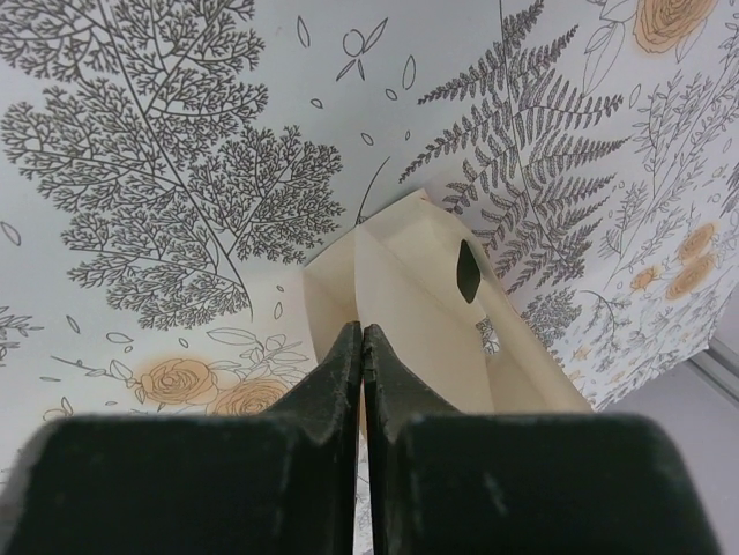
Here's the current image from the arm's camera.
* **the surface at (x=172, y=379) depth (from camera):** 181 mm
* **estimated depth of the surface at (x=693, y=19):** 170 mm
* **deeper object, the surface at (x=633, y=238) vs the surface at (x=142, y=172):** The surface at (x=633, y=238)
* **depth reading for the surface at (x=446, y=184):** 173 mm
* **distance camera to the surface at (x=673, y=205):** 246 mm
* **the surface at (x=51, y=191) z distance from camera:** 120 mm
